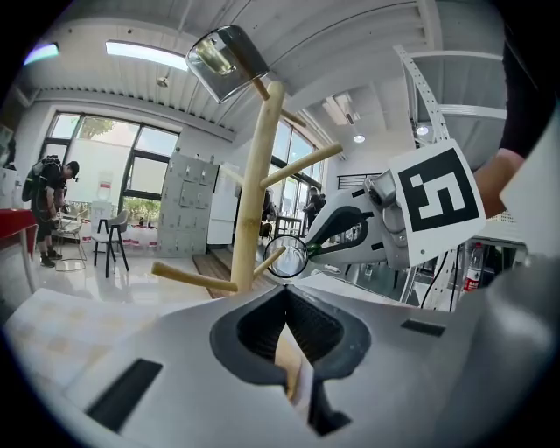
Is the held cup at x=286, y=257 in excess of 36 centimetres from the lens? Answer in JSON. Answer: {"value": false}
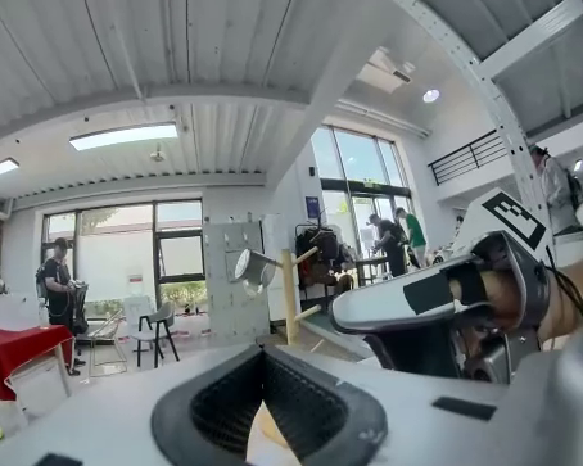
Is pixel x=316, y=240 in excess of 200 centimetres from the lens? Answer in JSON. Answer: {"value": true}
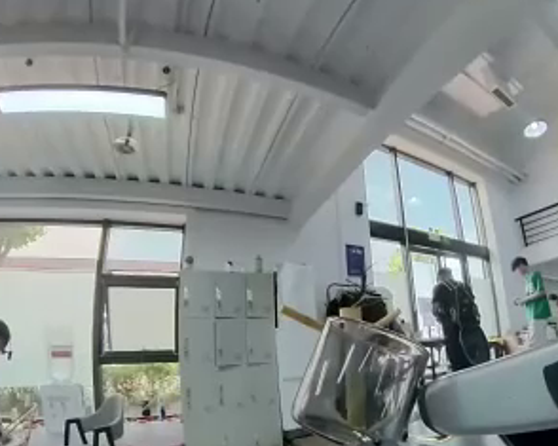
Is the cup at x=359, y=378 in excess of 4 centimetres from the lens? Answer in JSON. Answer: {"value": true}
